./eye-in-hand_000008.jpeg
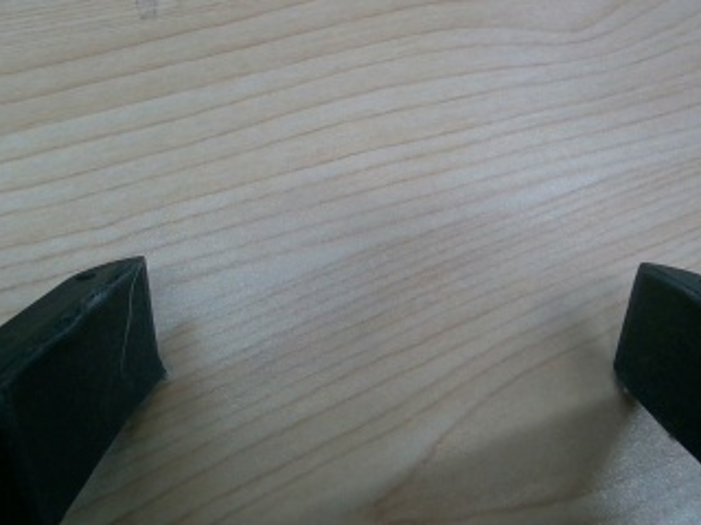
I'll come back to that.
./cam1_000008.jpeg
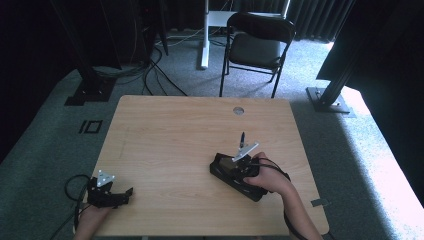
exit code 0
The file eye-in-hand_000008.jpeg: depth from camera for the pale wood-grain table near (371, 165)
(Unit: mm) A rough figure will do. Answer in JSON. {"value_mm": 119}
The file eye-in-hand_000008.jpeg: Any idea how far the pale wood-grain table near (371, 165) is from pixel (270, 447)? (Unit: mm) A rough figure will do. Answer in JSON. {"value_mm": 69}
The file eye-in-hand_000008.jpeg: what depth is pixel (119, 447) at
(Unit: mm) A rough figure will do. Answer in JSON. {"value_mm": 92}
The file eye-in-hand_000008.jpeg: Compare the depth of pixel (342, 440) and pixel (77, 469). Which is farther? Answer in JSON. {"value": "pixel (342, 440)"}
